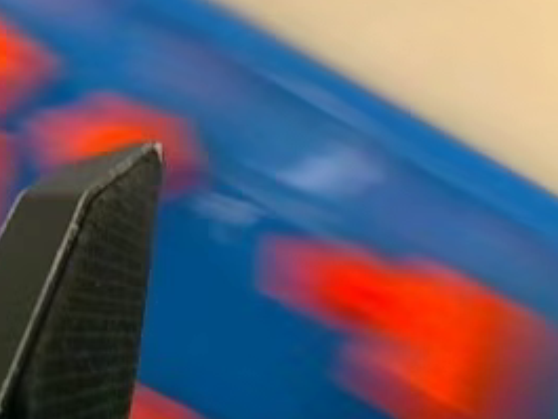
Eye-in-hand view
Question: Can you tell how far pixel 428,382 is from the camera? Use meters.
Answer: 0.189 meters

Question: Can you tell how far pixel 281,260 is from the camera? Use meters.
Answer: 0.209 meters

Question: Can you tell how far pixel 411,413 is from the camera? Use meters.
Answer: 0.187 meters

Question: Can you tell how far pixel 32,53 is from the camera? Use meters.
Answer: 0.239 meters

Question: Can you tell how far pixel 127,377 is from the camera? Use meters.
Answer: 0.086 meters

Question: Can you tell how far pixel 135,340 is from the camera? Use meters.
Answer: 0.090 meters

